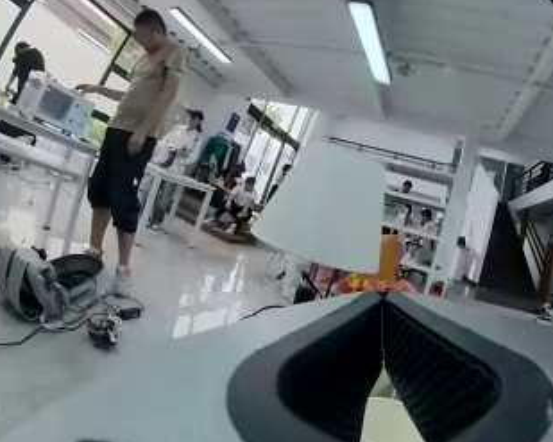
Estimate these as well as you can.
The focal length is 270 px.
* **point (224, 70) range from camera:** 16.1 ft
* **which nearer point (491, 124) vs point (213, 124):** Point (491, 124)
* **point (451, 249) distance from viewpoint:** 10.5 ft
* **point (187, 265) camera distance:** 10.0 ft
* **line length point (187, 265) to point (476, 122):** 14.2 ft
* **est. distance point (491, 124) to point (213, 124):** 17.7 ft
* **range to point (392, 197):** 11.0 ft
